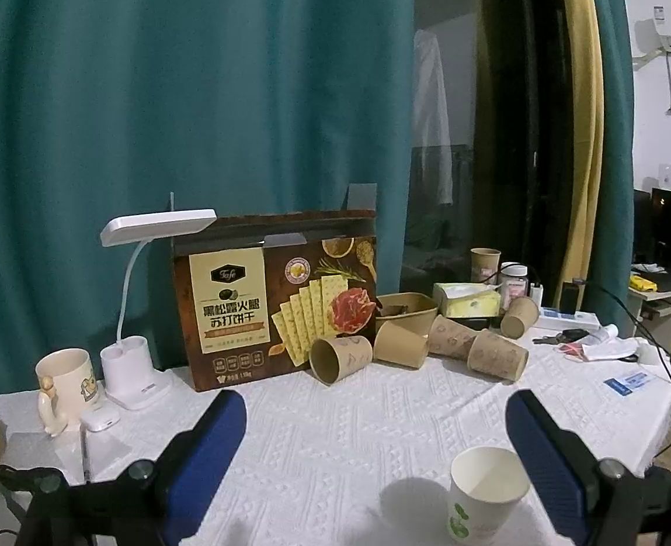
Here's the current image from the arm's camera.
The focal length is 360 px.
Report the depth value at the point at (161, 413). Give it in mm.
454
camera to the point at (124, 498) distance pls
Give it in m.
0.060
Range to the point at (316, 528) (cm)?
28.1
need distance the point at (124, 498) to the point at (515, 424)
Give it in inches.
4.3
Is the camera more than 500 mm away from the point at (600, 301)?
yes
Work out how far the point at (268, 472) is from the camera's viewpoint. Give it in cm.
35.8
